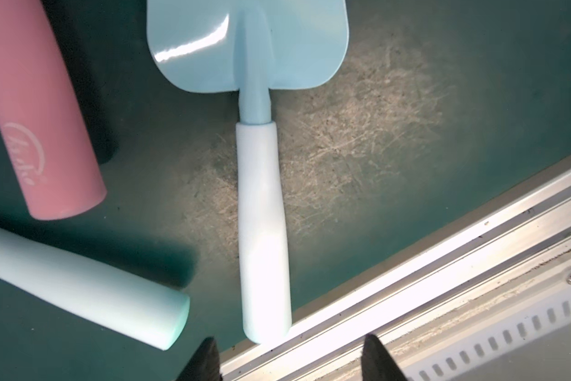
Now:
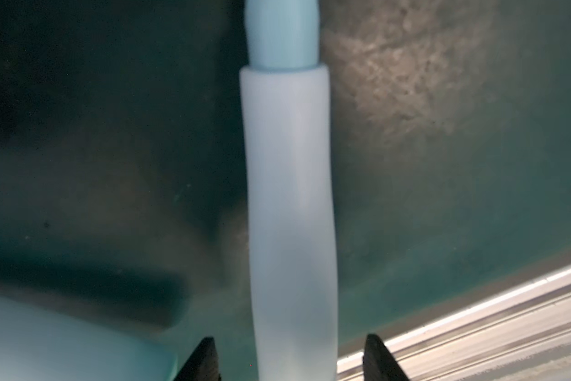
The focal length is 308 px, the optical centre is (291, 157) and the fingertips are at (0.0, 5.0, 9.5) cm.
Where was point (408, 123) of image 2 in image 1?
[322, 150]
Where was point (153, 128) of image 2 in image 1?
[188, 153]
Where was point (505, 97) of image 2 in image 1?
[369, 137]
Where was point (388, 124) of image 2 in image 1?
[311, 151]
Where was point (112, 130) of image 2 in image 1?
[166, 154]
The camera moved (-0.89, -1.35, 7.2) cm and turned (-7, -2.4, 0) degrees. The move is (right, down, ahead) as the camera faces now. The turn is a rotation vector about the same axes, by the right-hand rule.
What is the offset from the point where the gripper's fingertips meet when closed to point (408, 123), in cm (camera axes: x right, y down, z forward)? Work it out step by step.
In image 1: (322, 150)
Lens distortion: small
With the camera's turn undone = (322, 150) rotated by (7, 2.4, 0) degrees = (336, 112)
Disparity in x = 336 - 408 = -72 px
Pixels from centre = 336 - 291 = 45 px
Depth = (focal length * move right - pixels from centre * move ahead) / disparity = (308 * (-0.89) - 45 * 7.2) / (-72) = (-274.12 - 324) / (-72) = -598.12 / (-72) = 8.3 cm
Right of the camera = (x - centre x) * depth / focal length = (408 - 291) * 8.3 / 308 = 3.2 cm
Down from the camera = (y - centre y) * depth / focal length = (123 - 157) * 8.3 / 308 = -0.9 cm
Offset = (right, down, depth) - fingertips = (3.2, -0.9, 8.3) - (0.0, 5.0, 9.5) = (3.2, -5.9, -1.2) cm
Is that point where the fingertips would close? no
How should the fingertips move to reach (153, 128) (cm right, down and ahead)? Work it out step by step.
In image 1: (188, 153)
Lens distortion: small
With the camera's turn undone = (188, 153) rotated by (7, 2.4, 0) degrees = (201, 115)
Disparity in x = 201 - 153 = 48 px
Pixels from centre = 201 - 291 = -90 px
Depth = (focal length * move right - pixels from centre * move ahead) / disparity = (308 * (-0.89) - (-90) * 7.2) / 48 = (-274.12 - (-648)) / 48 = 373.88 / 48 = 7.8 cm
Right of the camera = (x - centre x) * depth / focal length = (153 - 291) * 7.8 / 308 = -3.5 cm
Down from the camera = (y - centre y) * depth / focal length = (128 - 157) * 7.8 / 308 = -0.7 cm
Offset = (right, down, depth) - fingertips = (-3.5, -0.7, 7.8) - (0.0, 5.0, 9.5) = (-3.5, -5.7, -1.7) cm
Is that point where the fingertips would close? no
